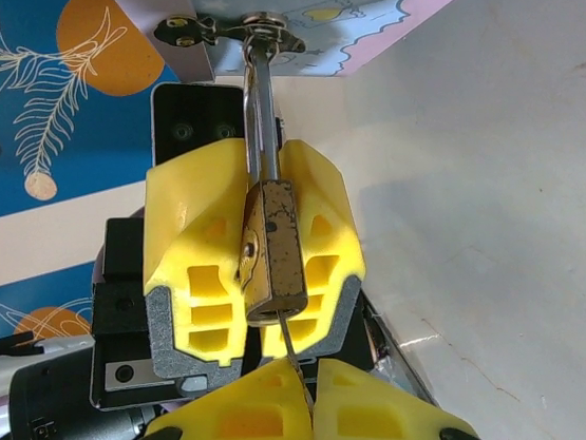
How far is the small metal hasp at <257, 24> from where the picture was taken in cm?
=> 10.0
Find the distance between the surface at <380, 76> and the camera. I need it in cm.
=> 22.3
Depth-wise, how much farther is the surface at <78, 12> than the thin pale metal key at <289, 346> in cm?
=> 55.6
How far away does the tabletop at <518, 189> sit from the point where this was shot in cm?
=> 13.1
